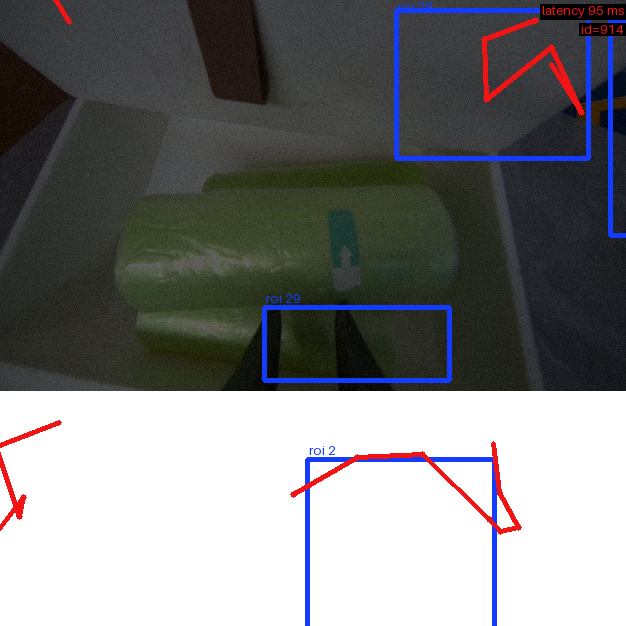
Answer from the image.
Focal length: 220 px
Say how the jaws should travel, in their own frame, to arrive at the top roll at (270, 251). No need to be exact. Left: 15 millimetres, up: 30 millimetres, forward: 5 millimetres.
